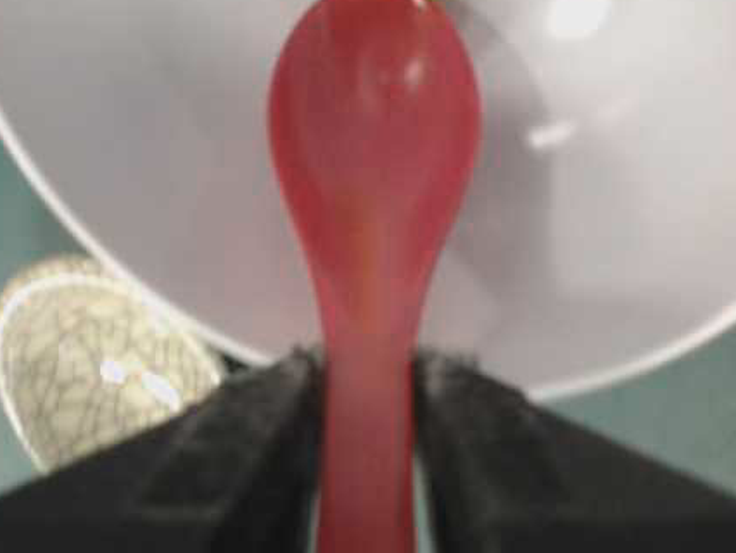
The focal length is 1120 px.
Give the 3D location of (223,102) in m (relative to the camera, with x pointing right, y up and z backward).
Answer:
(-0.027, 0.032, -0.211)

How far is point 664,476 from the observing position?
0.323 feet

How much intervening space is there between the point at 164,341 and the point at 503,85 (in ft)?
0.34

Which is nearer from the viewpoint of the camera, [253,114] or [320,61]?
[320,61]

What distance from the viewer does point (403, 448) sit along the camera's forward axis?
0.15 m

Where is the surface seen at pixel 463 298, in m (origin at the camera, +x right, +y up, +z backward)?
(0.017, -0.004, -0.193)

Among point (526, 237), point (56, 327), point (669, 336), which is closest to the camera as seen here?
point (669, 336)

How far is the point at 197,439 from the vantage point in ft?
0.37

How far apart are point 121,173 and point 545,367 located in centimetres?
8.0

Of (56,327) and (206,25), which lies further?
(56,327)

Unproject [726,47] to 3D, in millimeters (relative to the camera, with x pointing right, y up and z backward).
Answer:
(59, 37, -184)

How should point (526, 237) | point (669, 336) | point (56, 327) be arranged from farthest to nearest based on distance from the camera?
point (56, 327) > point (526, 237) > point (669, 336)

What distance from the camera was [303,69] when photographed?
0.18 meters

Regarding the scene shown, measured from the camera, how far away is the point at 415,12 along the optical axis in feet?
0.61

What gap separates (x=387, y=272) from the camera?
170mm

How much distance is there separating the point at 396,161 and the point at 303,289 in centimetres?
3.4

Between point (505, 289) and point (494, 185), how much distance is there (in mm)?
22

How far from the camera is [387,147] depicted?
0.18 meters

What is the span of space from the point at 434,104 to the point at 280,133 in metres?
0.03

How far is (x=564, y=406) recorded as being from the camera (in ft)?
0.88

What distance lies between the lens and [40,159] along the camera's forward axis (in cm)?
18.8

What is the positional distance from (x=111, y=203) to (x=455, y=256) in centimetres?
6.0
